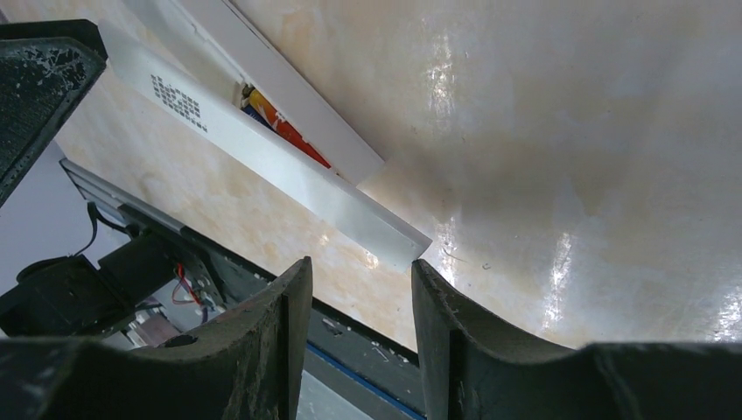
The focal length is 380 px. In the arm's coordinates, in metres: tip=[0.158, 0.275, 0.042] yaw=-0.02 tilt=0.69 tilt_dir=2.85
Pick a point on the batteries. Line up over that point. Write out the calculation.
Batteries: pixel (281, 127)
Going straight down, the gripper lands at: (405, 223)
Gap right in the picture ≈ -0.044 m
Gap up in the picture ≈ 0.042 m
Picture right, in the arm's axes = (cos(yaw), sin(yaw)) = (cos(-0.02), sin(-0.02)) = (1.000, -0.020)
Picture up, in the arm's axes = (-sin(yaw), cos(yaw)) = (0.020, 1.000)
Move = gap right × picture right + gap up × picture up = -0.044 × (1.000, -0.020) + 0.042 × (0.020, 1.000) = (-0.043, 0.043) m
New position = tip + move = (0.158, 0.275) + (-0.043, 0.043) = (0.115, 0.318) m
Length of the move = √((-0.043)² + 0.043²) = 0.061 m
Lined up to begin with (within 0.02 m)? 0.061 ≥ 0.02, so no
